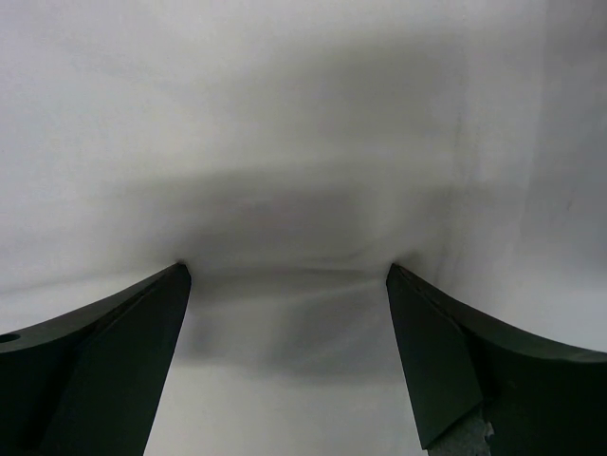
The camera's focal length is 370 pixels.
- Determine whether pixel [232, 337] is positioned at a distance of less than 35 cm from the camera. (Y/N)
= Y.
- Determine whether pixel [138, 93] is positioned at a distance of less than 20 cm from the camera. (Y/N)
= Y.
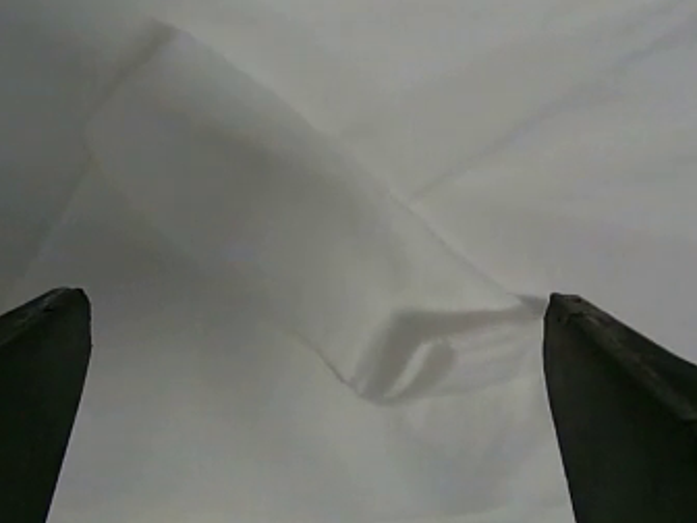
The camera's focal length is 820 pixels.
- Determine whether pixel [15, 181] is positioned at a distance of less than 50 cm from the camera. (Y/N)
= Y.
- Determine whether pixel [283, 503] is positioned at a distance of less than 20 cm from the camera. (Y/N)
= N.
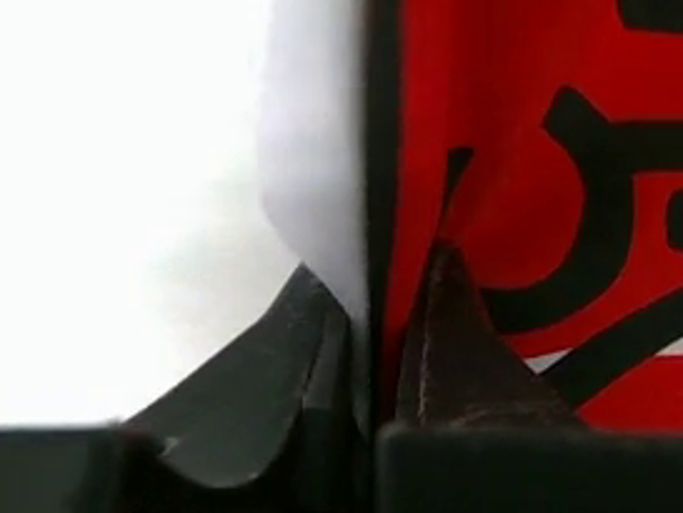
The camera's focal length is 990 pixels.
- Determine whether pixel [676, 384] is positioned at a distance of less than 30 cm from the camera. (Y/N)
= Y.
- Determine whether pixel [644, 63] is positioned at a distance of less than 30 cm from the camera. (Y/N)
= Y.
